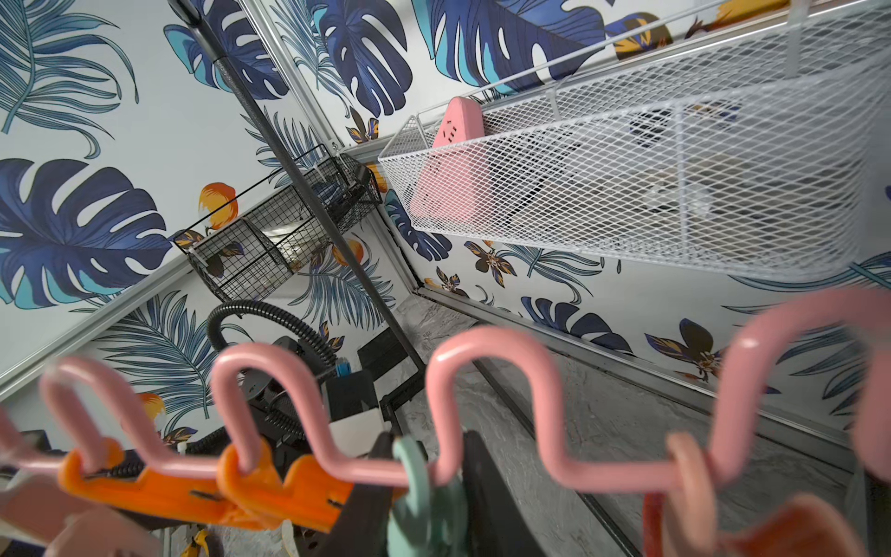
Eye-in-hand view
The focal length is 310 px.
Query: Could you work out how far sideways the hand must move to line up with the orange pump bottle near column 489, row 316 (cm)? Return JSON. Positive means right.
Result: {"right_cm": null}
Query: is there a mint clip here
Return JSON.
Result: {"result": true}
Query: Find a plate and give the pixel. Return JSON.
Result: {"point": null}
